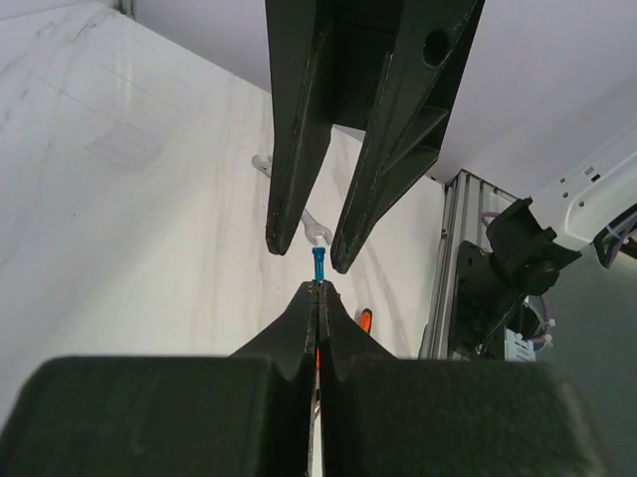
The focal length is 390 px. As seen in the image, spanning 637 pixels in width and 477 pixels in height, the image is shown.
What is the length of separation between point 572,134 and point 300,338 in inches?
28.41

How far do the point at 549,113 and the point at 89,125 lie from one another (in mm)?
680

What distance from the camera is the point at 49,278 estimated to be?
33.8cm

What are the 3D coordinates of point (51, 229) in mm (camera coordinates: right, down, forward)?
(-255, -11, 369)

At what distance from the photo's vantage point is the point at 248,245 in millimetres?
440

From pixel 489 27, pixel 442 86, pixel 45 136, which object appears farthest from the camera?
pixel 489 27

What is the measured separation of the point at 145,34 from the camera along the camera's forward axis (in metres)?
0.66

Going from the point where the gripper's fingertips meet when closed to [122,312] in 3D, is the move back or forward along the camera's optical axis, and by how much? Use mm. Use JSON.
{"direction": "forward", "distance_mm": 191}

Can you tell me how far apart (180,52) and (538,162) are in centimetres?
65.5

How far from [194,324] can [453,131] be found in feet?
1.84

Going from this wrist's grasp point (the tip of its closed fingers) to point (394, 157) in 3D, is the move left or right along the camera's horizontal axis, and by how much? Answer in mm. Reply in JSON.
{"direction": "right", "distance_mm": 33}

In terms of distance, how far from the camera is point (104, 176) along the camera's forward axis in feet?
1.42

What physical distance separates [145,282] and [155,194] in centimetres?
12.0

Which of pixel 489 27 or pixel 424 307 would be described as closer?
pixel 424 307

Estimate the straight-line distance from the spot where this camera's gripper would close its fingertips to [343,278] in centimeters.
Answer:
31.4

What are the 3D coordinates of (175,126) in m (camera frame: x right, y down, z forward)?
(-0.194, -0.156, 0.530)

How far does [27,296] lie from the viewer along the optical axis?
0.32 metres

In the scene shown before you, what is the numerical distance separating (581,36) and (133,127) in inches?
24.88

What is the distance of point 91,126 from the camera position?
47.5 centimetres

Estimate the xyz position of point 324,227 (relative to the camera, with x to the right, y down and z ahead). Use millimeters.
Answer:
(9, -17, 500)

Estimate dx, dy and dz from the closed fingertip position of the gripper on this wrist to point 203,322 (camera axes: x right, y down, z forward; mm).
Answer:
(-100, 59, 213)

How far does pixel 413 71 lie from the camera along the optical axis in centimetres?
12.0

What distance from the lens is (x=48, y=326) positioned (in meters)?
0.31

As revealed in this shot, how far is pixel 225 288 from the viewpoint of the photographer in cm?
39.4

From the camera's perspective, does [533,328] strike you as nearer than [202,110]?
Yes

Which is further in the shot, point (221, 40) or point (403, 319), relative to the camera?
point (221, 40)

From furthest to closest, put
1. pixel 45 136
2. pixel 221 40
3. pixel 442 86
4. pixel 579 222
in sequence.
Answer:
pixel 221 40 → pixel 45 136 → pixel 579 222 → pixel 442 86
